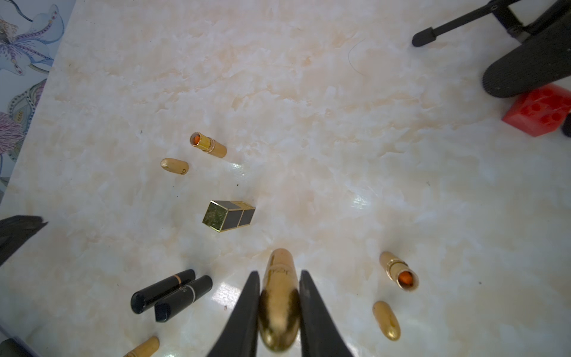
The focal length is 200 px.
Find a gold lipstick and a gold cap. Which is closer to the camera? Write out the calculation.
Gold lipstick: at (278, 309), depth: about 7.4 cm
Gold cap: at (385, 317), depth: about 19.1 cm
Compare the depths: 7.4 < 19.1
Answer: gold lipstick
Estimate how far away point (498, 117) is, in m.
0.211
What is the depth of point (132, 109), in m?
0.350
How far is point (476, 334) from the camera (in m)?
0.190
